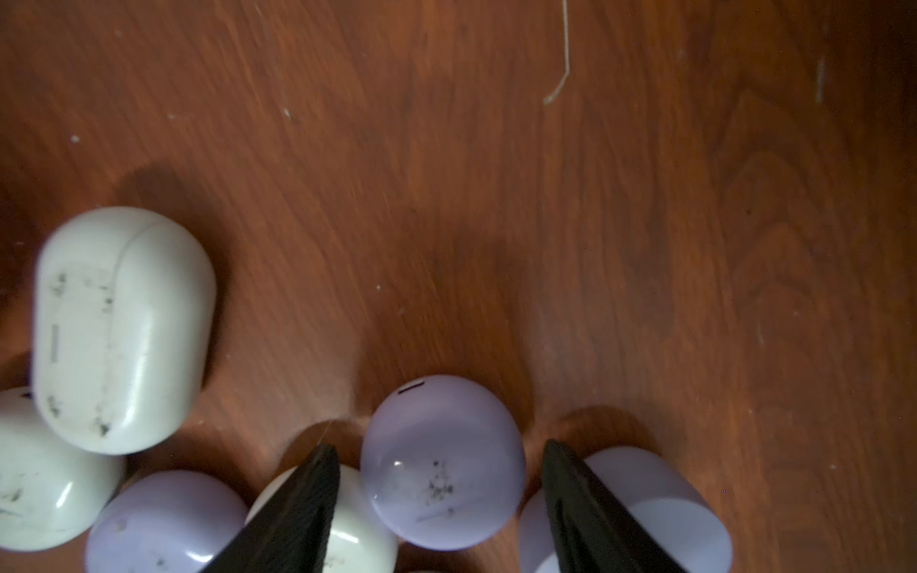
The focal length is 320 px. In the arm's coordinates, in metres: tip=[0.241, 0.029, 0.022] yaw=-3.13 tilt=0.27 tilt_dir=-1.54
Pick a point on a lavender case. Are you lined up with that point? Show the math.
Lavender case: pixel (442, 467)
Where the gripper would land: (446, 465)
Error right in the image ~ -0.001 m
Error up in the image ~ 0.006 m
Image right, in the arm's axes = (cos(yaw), sin(yaw)) = (cos(-3.13), sin(-3.13)) = (-1.000, -0.012)
Image up, in the arm's axes = (-sin(yaw), cos(yaw)) = (0.012, -1.000)
Move = error right * image right + error up * image up = -0.001 * (-1.000, -0.012) + 0.006 * (0.012, -1.000) = (0.001, -0.006) m
Goal = tip + move = (0.241, 0.029) + (0.001, -0.006) = (0.242, 0.023) m
Distance to move = sqrt(0.001**2 + (-0.006)**2) = 0.006 m
Lined up (within 0.02 m)? 0.006 < 0.02, so yes
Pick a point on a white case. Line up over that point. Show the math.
White case: pixel (347, 536)
Where the gripper would land: (446, 465)
Error right in the image ~ -0.028 m
Error up in the image ~ -0.018 m
Image right, in the arm's axes = (cos(yaw), sin(yaw)) = (cos(-3.13), sin(-3.13)) = (-1.000, -0.012)
Image up, in the arm's axes = (-sin(yaw), cos(yaw)) = (0.012, -1.000)
Move = error right * image right + error up * image up = -0.028 * (-1.000, -0.012) + (-0.018) * (0.012, -1.000) = (0.028, 0.018) m
Goal = tip + move = (0.241, 0.029) + (0.028, 0.018) = (0.269, 0.047) m
Distance to move = sqrt(0.028**2 + 0.018**2) = 0.033 m
Lined up before the move (within 0.02 m)? 0.033 >= 0.02, so no
